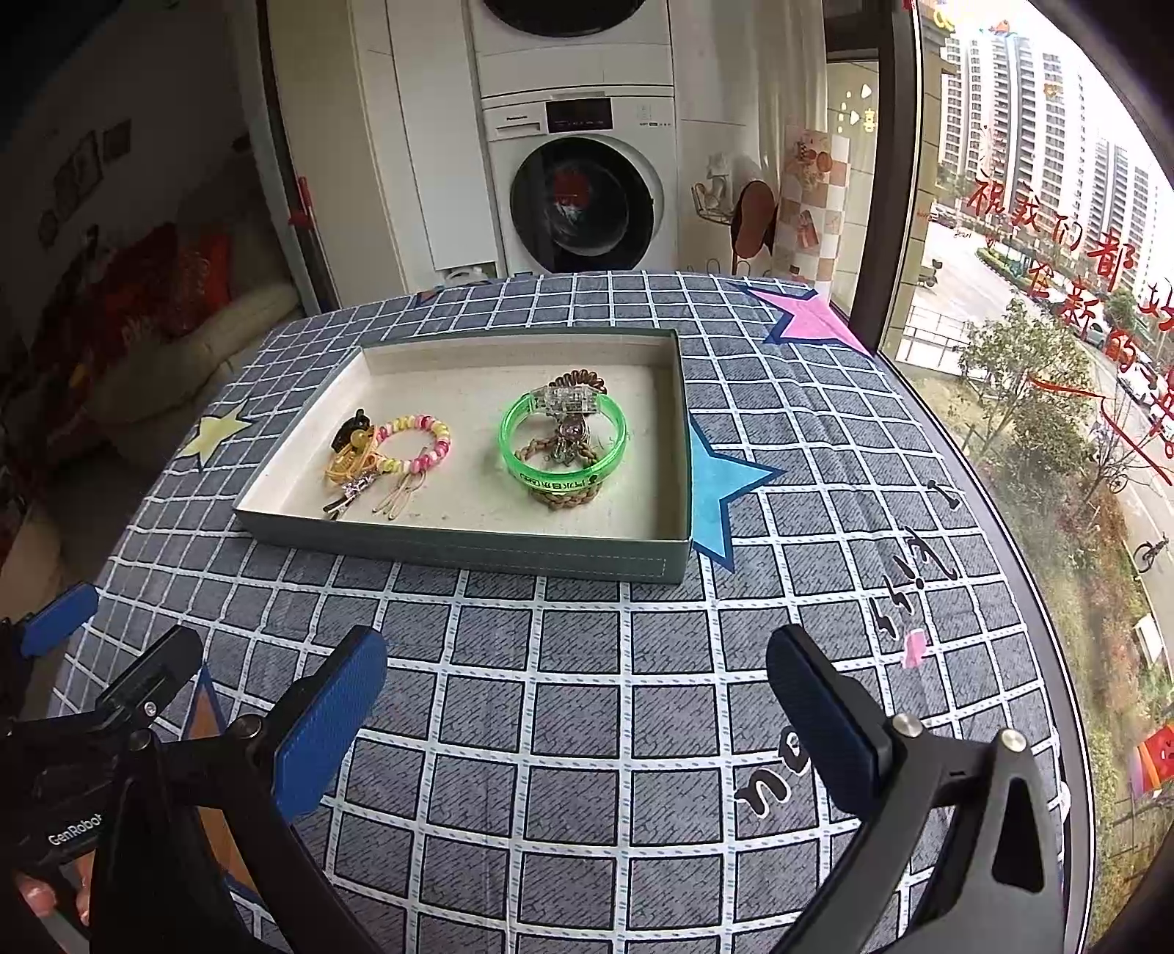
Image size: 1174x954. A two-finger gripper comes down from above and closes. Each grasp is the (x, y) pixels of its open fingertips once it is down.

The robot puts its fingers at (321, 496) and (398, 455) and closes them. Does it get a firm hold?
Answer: Yes

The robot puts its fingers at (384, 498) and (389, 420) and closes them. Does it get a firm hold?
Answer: Yes

